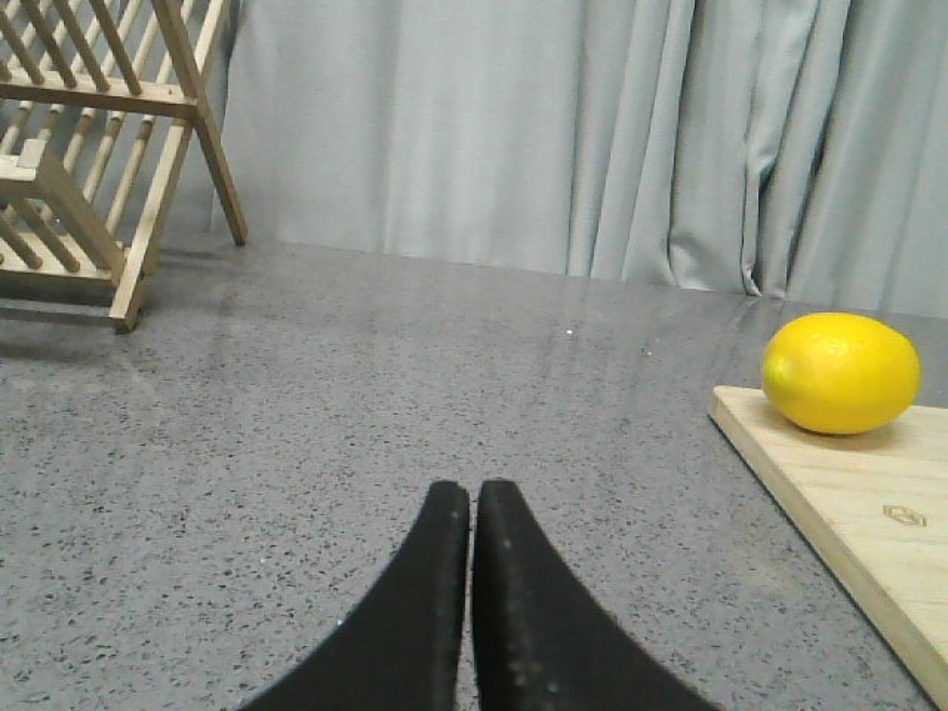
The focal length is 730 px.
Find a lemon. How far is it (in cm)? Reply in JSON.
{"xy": [840, 374], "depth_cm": 36.7}
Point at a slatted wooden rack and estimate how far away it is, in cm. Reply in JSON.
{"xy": [120, 59], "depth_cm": 50.2}
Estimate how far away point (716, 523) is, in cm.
33.4
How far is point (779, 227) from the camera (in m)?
0.752
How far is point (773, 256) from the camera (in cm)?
76.6
